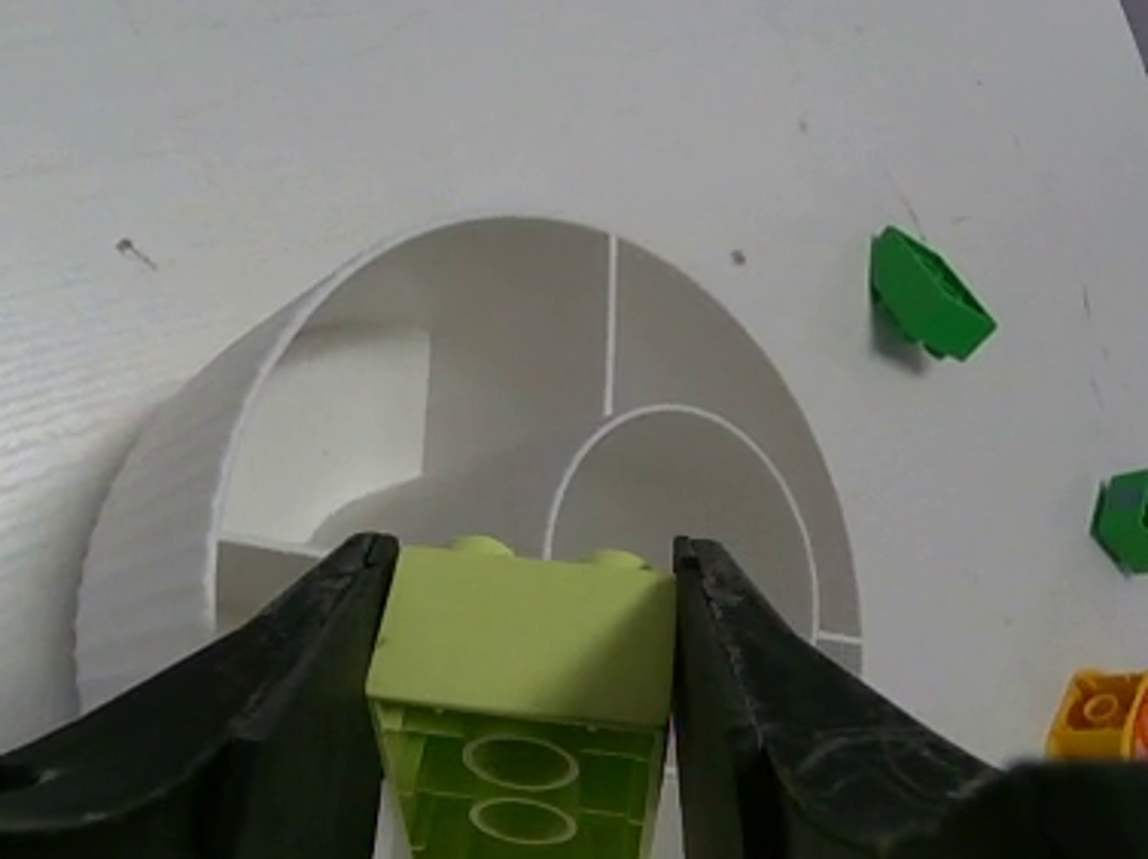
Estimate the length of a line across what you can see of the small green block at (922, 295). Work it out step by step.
True size ≈ 5.4 cm
Endpoints: (875, 241), (971, 351)
Apparent size = √((971 - 875)² + (351 - 241)²) = 146 px
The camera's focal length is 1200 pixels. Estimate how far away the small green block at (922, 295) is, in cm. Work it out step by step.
Depth = focal length · true size / apparent size = 1200 · 5.4 / 146 = 44.4 cm
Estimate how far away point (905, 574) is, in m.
0.427
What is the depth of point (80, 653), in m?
0.224
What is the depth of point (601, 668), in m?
0.130
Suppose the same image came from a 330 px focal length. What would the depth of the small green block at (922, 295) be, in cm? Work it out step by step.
Depth = focal length · true size / apparent size = 330 · 5.4 / 146 = 12.2 cm
